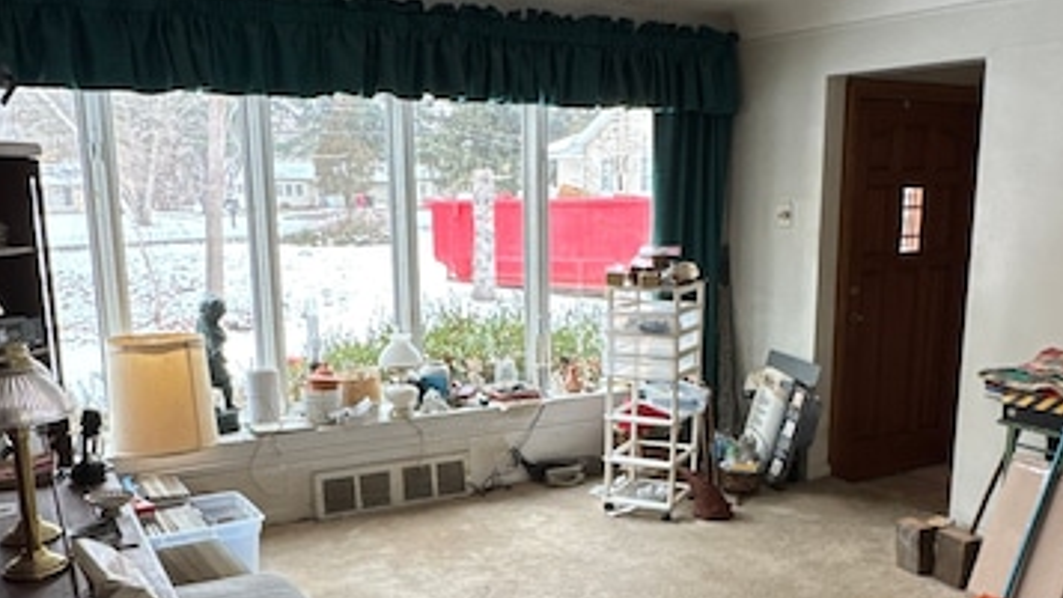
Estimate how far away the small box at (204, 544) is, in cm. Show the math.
Edge pixels: (145, 528), (263, 528)
Actual size ≈ 32.1 cm
Size in pixels = 263 − 145 = 118 px
Focal length ≈ 1040 px
Depth = focal length × actual size ÷ size in pixels = 1040 × 32.1 ÷ 118 = 282.9 cm
